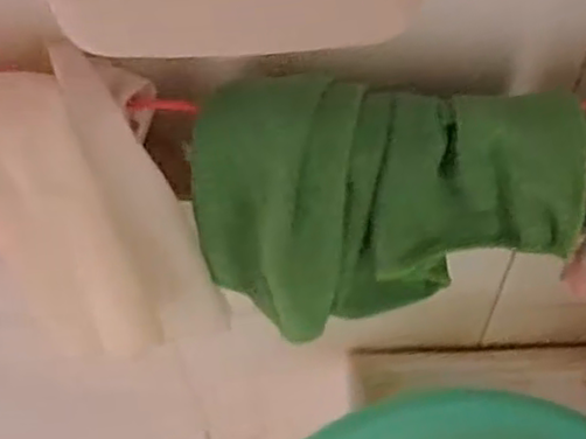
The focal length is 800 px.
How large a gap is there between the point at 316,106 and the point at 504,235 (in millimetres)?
117

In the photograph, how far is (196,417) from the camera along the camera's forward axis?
81.7 cm

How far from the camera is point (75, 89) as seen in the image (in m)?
0.34

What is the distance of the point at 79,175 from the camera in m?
0.35

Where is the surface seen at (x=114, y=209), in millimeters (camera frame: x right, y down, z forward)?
(-77, -5, 361)

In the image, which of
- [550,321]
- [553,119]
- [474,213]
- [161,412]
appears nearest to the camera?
[553,119]

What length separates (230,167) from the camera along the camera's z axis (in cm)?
36.4

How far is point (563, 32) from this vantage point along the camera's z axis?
14.33 inches

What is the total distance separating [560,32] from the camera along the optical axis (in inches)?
14.33

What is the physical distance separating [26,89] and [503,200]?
0.712ft

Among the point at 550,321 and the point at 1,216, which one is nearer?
the point at 1,216

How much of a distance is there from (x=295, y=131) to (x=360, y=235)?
0.06 m

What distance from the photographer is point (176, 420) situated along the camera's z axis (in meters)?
0.83

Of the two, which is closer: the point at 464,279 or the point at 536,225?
the point at 536,225

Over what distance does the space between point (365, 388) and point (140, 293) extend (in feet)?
1.09

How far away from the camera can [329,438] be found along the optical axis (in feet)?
1.79

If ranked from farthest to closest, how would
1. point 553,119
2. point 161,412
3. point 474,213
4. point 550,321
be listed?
point 161,412
point 550,321
point 474,213
point 553,119

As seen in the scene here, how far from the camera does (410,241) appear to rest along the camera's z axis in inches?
15.25

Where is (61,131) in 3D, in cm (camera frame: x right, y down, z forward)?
(-9.5, -3.7, 34.3)

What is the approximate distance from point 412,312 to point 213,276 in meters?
0.29

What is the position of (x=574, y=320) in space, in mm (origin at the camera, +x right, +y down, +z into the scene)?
(227, 81, 621)

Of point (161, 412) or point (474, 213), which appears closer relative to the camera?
point (474, 213)

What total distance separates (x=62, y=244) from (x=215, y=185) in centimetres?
7.1
